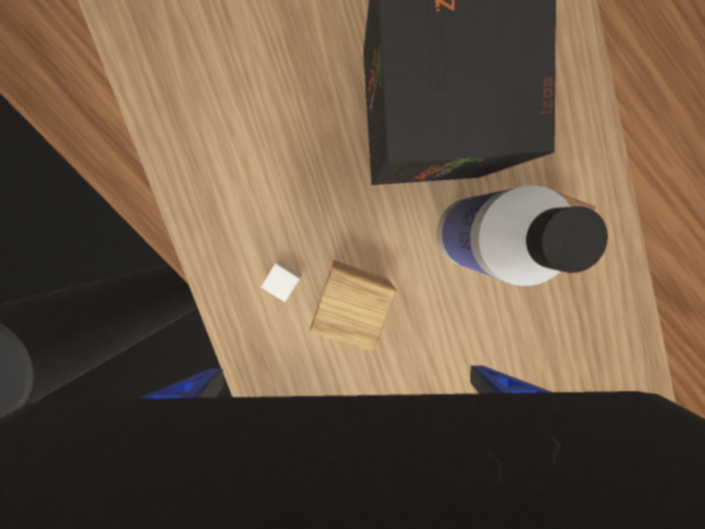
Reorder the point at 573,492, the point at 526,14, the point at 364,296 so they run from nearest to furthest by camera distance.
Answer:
the point at 573,492 < the point at 526,14 < the point at 364,296

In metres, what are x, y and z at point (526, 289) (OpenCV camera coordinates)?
(0.146, 0.021, 0.272)

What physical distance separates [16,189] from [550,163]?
3.977 ft

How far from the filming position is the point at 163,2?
23.7 centimetres

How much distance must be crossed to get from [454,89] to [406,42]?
0.106ft

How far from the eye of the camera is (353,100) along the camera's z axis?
249mm

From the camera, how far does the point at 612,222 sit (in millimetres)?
266

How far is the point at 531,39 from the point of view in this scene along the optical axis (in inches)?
6.20

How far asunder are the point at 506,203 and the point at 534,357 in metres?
0.172

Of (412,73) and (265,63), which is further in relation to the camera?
(265,63)

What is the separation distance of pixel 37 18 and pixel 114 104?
77 millimetres

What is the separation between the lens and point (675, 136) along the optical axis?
0.260m

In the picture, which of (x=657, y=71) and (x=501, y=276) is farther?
(x=657, y=71)

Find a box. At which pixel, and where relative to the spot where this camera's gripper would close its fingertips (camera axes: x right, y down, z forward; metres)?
(458,87), offset (0.054, -0.131, 0.031)

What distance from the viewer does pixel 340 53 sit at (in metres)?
0.245

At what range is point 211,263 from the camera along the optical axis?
26.2 cm

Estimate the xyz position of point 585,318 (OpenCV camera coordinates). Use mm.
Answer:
(199, 46, 276)

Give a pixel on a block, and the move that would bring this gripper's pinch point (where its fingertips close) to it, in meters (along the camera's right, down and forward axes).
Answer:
(352, 307), offset (0.002, -0.015, 0.093)

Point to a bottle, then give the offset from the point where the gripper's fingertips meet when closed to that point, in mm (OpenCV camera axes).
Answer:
(522, 235), offset (86, -58, 32)

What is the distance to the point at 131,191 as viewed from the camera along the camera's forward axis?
254 mm
